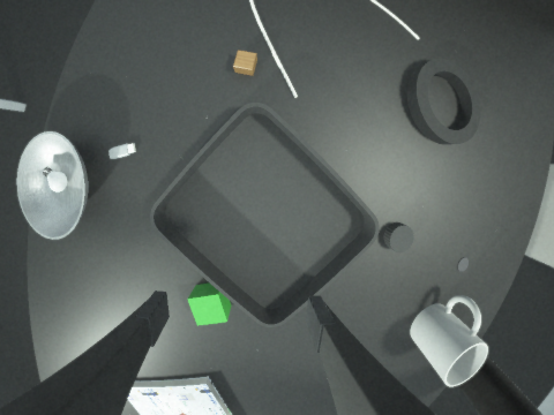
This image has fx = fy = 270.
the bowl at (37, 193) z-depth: 27 centimeters
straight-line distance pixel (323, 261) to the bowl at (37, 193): 41 centimeters
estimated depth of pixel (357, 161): 30 centimeters
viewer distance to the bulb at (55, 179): 25 centimeters
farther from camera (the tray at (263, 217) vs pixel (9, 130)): Pixel (9, 130)
